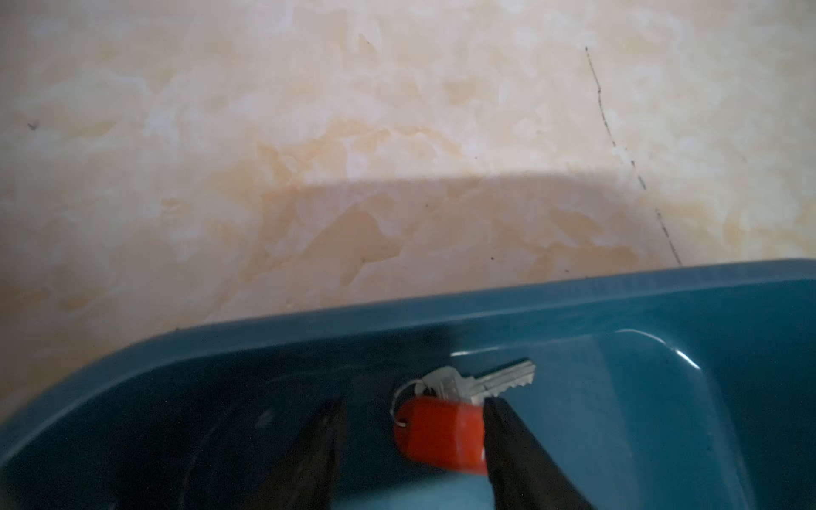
the red-tagged key at pixel (440, 438) vertical displacement from TCP boresight, wrist camera: Down: 2.0cm
lateral correction for the red-tagged key at pixel (440, 438): Right
